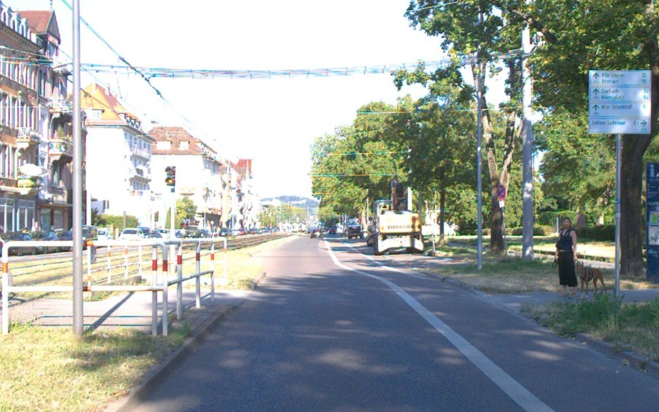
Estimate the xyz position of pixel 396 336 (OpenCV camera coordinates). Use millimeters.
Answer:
(959, 1768, 12754)

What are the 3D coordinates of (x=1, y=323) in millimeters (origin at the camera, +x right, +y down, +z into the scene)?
(-4627, 1588, 12710)

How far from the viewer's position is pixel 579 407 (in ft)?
25.5

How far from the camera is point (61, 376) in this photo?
26.4 feet

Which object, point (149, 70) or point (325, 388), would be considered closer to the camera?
point (325, 388)

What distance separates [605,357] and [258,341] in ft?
14.8

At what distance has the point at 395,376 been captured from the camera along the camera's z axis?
30.8 ft

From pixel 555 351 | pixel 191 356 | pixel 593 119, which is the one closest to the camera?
pixel 191 356

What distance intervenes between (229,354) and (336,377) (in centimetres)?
202

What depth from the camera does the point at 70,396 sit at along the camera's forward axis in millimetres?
7083

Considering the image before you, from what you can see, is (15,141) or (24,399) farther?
(15,141)

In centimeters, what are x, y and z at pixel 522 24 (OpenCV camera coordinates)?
(540, -485, 2511)

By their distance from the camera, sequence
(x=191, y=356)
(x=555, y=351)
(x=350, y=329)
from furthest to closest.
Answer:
1. (x=350, y=329)
2. (x=555, y=351)
3. (x=191, y=356)

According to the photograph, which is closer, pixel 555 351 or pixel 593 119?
pixel 555 351

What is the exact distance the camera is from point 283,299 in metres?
18.6

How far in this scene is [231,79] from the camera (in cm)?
3418

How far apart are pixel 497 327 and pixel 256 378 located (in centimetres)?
598

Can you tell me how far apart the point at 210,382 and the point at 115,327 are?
3721mm

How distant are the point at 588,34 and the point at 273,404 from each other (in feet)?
52.6

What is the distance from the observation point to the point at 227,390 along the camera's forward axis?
332 inches

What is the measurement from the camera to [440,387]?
28.7ft

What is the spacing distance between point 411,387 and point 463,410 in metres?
1.16

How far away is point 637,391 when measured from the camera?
8674mm
